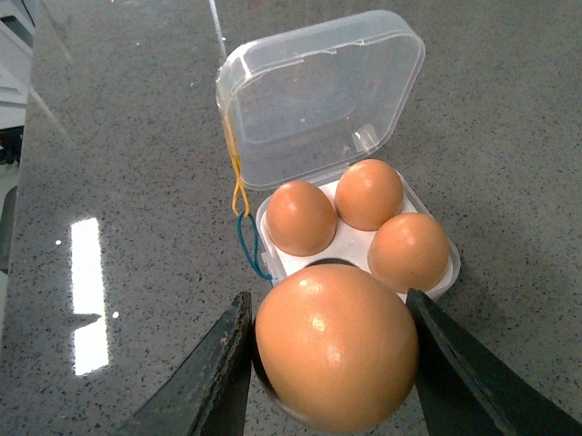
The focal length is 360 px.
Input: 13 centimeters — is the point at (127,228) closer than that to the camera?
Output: no
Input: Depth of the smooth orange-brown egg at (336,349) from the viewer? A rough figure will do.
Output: 8 centimeters
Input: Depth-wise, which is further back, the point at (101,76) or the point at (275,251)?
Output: the point at (101,76)
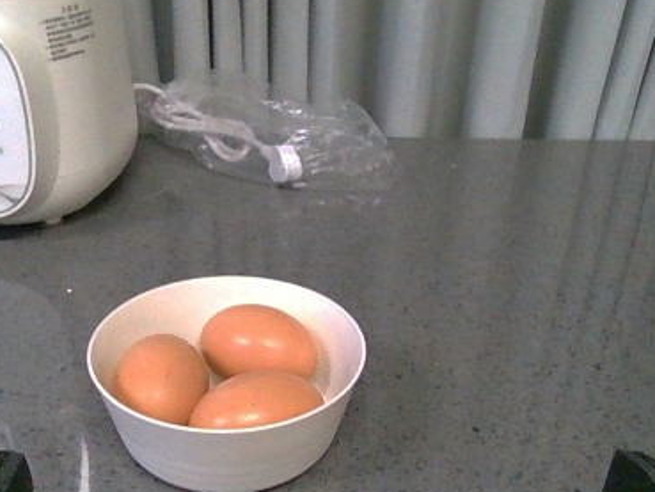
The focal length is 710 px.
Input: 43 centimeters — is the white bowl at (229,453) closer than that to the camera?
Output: yes
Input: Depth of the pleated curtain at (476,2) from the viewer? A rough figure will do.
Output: 72 centimeters
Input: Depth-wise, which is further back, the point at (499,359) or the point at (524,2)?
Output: the point at (524,2)
